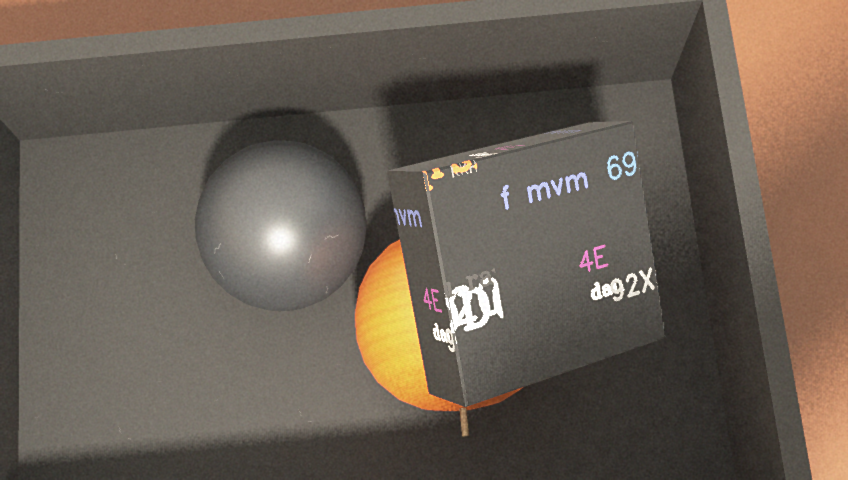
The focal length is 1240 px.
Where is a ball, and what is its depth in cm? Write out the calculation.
Position in the image: (280, 225)
Edge pixels: (195, 225), (365, 225)
Apparent size = 365 - 195 = 170 px
Real size ≈ 6.4 cm
Distance = focal length × real size / apparent size = 1240 × 6.4 / 170 = 46.7 cm
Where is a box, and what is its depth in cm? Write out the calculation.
Position in the image: (527, 259)
Edge pixels: (409, 286), (650, 241)
Apparent size = √((650 - 409)² + (286 - 241)²) = 245 px
Real size ≈ 8.6 cm
Distance = focal length × real size / apparent size = 1240 × 8.6 / 245 = 43.5 cm
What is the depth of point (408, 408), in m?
0.50
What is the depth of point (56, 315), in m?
0.51
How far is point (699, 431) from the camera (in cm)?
49.2
